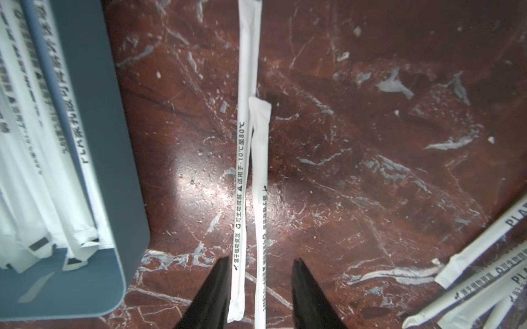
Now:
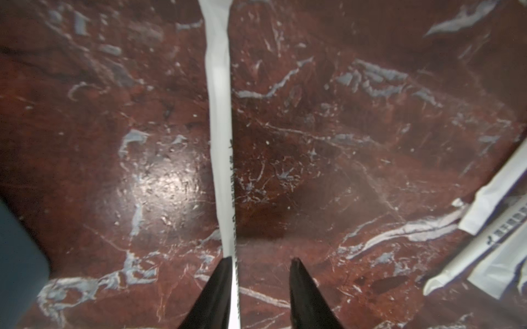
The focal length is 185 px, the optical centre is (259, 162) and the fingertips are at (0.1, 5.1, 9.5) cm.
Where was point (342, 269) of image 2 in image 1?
[342, 291]
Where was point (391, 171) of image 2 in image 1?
[390, 228]
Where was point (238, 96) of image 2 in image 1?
[300, 161]
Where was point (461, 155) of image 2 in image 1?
[441, 228]
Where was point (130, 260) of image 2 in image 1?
[200, 248]
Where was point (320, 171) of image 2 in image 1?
[341, 217]
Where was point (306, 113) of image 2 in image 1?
[340, 179]
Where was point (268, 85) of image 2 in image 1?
[320, 158]
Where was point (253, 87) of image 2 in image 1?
[311, 157]
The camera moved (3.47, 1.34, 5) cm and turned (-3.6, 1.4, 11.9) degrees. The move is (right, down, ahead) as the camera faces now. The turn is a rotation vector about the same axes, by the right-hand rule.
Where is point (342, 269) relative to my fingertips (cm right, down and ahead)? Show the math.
Match in image 1: (342, 291)
Lens distortion: small, but non-square pixels can throw off triangulation
Estimated depth ≈ 12.6 cm
Right of the camera ≈ 5.7 cm
Down from the camera ≈ 6.8 cm
From the fingertips = (right, down, depth) - fingertips = (5.7, 6.8, 12.6) - (0.1, 5.1, 9.5) = (5.6, 1.7, 3.1) cm
Between the fingers? no
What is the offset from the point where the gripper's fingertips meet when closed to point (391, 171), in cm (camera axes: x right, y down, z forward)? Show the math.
Match in image 1: (390, 228)
Lens distortion: small, but non-square pixels can throw off triangulation
Estimated depth ≈ 10.7 cm
Right of the camera = (x - centre x) · depth / focal length = (391 - 259) · 10.7 / 185 = 7.6 cm
Down from the camera = (y - centre y) · depth / focal length = (171 - 162) · 10.7 / 185 = 0.5 cm
From the fingertips = (right, down, depth) - fingertips = (7.6, 0.5, 10.7) - (0.1, 5.1, 9.5) = (7.5, -4.6, 1.2) cm
Between the fingers? no
